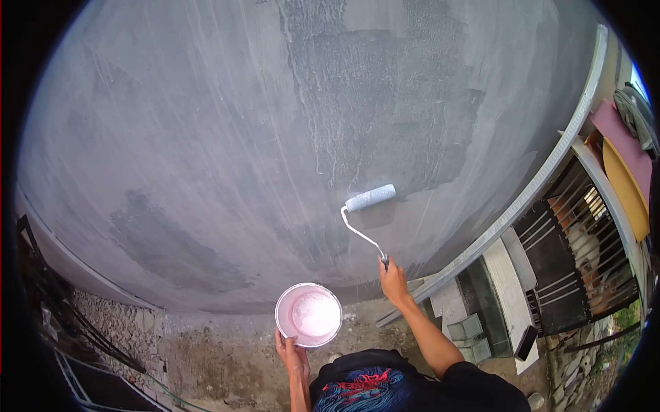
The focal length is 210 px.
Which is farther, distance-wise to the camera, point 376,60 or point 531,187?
point 531,187

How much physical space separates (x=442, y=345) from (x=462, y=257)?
41.8cm

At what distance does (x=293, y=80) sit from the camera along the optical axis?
26.1 centimetres

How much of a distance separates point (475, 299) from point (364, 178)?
3.067 ft

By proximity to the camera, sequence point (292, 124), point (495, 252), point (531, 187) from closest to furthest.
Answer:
point (292, 124), point (531, 187), point (495, 252)

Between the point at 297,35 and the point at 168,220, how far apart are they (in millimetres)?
536

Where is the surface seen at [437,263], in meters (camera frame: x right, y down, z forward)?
(0.511, 0.291, 1.024)

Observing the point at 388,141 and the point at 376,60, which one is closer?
the point at 376,60

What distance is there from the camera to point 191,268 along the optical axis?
678mm

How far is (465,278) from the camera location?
97.3cm

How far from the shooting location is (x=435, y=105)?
1.058 feet

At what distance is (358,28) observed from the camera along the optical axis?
0.689ft

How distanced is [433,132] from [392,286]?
0.393 m

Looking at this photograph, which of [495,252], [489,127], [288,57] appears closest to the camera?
[288,57]

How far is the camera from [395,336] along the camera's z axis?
123.2cm

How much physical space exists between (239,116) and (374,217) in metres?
0.416

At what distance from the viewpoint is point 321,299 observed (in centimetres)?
63.5

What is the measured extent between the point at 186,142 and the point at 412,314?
2.032 ft

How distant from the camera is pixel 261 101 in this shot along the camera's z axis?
27.7 cm

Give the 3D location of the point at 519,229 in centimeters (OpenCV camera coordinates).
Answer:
(84.8, 9.6, 74.4)

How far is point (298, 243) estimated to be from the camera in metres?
0.625

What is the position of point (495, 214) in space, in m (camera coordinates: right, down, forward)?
(0.640, 0.022, 0.711)

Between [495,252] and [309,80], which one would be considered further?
[495,252]
